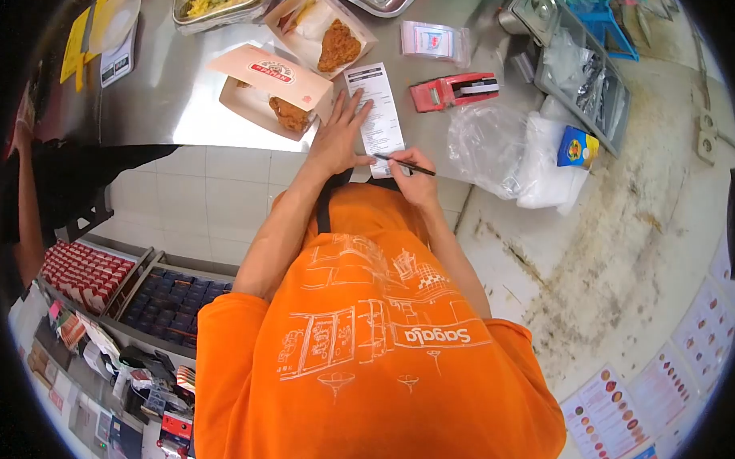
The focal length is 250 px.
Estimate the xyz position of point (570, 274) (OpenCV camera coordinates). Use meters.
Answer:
(0.770, 0.179, 0.689)

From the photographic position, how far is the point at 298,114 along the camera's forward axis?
372 mm

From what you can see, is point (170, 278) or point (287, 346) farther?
point (170, 278)

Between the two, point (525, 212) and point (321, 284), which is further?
point (525, 212)

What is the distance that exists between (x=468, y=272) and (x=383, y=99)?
0.353 m

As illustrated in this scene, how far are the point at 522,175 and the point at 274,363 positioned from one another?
2.077 ft

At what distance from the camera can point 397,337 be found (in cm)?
21.5

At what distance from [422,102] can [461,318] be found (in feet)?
1.235

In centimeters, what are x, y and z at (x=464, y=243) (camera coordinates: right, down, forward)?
(60.6, 9.0, 145.3)

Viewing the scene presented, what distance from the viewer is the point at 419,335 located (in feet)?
0.740

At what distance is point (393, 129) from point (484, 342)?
0.397 meters

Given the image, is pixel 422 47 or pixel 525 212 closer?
pixel 422 47

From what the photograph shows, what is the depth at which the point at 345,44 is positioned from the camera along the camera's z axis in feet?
1.042

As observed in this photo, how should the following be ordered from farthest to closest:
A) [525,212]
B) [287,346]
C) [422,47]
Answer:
[525,212]
[422,47]
[287,346]

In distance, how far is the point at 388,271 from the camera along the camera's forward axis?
1.012 ft

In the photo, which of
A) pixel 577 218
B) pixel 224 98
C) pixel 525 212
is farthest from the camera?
pixel 525 212

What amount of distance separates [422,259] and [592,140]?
639mm

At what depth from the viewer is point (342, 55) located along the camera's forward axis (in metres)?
0.337

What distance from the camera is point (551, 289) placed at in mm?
776

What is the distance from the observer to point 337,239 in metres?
0.339

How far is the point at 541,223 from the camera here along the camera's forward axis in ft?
2.891

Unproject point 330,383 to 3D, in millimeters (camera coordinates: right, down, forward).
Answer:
(-31, 126, 171)

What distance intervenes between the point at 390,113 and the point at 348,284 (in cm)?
33.6
